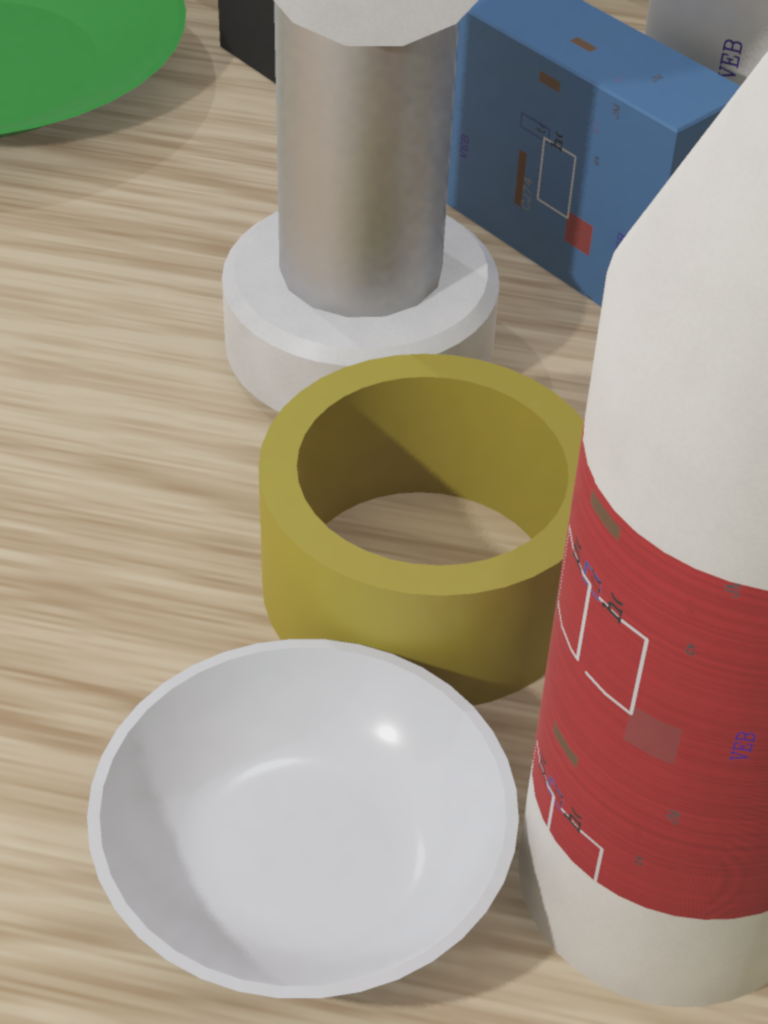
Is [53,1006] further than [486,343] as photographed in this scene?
No

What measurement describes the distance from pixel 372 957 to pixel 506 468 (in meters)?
0.166

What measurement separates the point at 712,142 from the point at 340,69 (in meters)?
0.214

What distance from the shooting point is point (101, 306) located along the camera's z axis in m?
0.595

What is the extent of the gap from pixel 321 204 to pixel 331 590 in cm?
13.0

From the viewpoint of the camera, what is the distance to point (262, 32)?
0.690 meters

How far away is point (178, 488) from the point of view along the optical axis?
20.97 inches

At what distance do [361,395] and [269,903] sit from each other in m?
0.153

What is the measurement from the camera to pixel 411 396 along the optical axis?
505 millimetres

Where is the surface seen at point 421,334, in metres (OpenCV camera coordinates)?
(0.012, -0.056, 0.535)

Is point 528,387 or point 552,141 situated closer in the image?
point 528,387

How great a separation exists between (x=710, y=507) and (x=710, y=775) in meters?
0.073

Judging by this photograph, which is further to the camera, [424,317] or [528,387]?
[424,317]

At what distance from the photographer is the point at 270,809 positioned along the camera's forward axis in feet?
1.457

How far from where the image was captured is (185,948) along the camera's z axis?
400 mm

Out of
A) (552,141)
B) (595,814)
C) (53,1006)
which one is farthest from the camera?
(552,141)

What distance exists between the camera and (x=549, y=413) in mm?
491

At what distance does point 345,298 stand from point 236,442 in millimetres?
59

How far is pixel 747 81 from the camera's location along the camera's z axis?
281mm

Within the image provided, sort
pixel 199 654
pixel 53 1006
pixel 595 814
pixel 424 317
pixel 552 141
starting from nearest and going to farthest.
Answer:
pixel 595 814
pixel 53 1006
pixel 199 654
pixel 424 317
pixel 552 141

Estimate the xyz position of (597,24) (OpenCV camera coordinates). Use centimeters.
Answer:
(7.3, -16.6, 57.9)

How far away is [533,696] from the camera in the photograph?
478mm

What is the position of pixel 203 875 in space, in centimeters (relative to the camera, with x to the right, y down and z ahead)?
(-4.6, 9.2, 42.9)
